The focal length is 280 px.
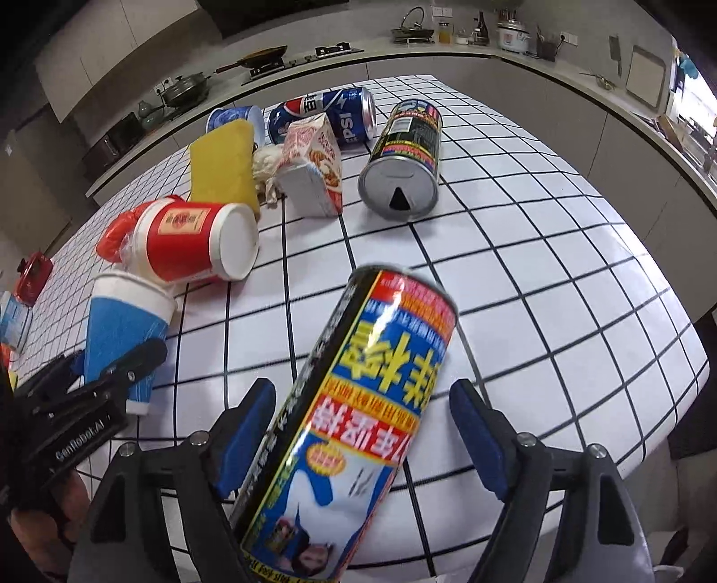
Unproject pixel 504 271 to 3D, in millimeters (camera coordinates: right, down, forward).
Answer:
(89, -23, 153)

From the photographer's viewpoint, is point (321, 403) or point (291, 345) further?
point (291, 345)

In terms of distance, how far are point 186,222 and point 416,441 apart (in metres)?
0.185

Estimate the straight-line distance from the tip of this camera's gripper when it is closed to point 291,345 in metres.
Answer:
0.049

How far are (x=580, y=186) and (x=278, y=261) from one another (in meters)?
0.291

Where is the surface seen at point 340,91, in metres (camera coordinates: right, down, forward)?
(-0.021, -0.218, 0.211)

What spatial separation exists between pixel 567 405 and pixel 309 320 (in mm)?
154

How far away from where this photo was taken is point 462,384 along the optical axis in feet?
0.353

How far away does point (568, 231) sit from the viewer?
0.531 feet

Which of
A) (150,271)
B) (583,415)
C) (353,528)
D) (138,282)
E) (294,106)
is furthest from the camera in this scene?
(294,106)

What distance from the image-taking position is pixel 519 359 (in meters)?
0.126

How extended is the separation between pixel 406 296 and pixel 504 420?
5.7cm

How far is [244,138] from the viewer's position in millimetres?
199

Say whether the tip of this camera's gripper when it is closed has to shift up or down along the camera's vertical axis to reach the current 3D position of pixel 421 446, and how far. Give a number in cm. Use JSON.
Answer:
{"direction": "down", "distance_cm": 2.7}

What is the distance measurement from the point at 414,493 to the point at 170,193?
450mm

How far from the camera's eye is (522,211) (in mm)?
178

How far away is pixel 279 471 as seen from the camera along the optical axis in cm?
7.6

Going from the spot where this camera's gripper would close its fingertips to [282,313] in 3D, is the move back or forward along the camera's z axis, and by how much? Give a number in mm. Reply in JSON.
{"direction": "forward", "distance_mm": 36}

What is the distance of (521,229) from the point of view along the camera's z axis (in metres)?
0.168

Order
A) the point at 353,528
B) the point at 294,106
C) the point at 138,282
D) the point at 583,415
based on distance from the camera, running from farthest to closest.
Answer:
the point at 294,106
the point at 138,282
the point at 583,415
the point at 353,528

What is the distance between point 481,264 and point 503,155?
0.158m

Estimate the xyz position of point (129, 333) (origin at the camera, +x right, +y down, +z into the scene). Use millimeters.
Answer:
(-140, 15, 122)

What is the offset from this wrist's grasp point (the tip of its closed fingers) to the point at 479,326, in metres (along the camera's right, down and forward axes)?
(0.063, -0.027, 0.010)

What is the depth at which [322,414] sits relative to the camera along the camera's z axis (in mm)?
84

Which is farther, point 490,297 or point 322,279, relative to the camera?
point 322,279

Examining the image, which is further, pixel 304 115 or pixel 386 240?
pixel 304 115

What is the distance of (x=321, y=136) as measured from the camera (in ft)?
0.681
